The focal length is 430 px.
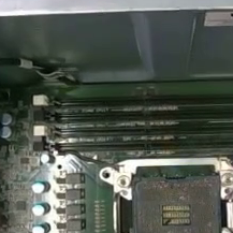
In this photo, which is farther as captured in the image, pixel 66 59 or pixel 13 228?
pixel 13 228

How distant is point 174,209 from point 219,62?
3.94 inches

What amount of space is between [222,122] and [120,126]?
69 millimetres

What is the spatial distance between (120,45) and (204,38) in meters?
0.04

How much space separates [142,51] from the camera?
233mm

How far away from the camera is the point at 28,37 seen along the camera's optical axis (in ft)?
0.70

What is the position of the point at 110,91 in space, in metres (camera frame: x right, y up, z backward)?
(-0.004, 0.017, -0.299)

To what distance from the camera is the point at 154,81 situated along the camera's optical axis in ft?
0.97

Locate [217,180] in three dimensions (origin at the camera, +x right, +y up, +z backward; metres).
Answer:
(0.067, -0.042, -0.278)

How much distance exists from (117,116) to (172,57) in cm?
6.8

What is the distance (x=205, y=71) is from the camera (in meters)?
0.28

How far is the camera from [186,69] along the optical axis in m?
0.27

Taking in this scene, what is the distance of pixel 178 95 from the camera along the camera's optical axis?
290 mm

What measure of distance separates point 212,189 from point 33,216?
0.400 ft

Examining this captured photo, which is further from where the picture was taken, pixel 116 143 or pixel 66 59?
pixel 116 143

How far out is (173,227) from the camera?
27.6 centimetres

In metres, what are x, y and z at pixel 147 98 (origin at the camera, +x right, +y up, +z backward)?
(0.022, 0.012, -0.294)

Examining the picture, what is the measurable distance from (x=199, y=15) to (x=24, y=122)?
0.16 meters

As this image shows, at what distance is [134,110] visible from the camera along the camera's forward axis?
0.29 m

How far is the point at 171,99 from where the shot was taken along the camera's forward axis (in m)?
0.29
